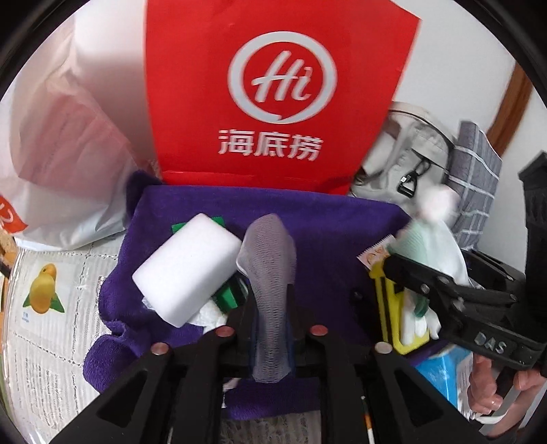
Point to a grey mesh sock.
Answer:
[270,260]

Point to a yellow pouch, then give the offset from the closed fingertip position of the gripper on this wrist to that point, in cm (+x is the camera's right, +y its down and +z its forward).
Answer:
[386,307], offset (10.8, 3.0, 3.4)

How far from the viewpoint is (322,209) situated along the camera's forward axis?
0.241 m

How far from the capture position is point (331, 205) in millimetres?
241

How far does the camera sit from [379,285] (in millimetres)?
171

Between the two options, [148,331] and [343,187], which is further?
[343,187]

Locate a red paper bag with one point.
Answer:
[277, 92]

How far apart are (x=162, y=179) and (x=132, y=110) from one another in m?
0.132

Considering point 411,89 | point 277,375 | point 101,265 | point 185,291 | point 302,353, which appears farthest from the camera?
point 411,89

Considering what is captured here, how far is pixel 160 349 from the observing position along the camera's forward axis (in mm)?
63

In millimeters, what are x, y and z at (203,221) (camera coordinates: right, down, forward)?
(-53, -12, 161)

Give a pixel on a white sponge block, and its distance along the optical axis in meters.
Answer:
(188, 270), 0.139 meters

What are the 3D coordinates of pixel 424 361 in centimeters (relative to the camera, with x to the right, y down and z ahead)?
(15.9, 12.8, 14.4)

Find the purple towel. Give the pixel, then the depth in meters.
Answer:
(308, 219), 0.242 meters

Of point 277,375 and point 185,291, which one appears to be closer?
point 277,375

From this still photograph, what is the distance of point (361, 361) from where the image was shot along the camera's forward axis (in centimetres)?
6.4

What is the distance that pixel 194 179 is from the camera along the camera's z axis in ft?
0.676

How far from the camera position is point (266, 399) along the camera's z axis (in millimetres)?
131

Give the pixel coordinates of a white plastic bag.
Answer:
(65, 143)

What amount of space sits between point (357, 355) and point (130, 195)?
0.767ft

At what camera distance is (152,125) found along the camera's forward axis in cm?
14.7

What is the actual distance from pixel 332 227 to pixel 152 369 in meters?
0.233

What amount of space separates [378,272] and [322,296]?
6.0cm
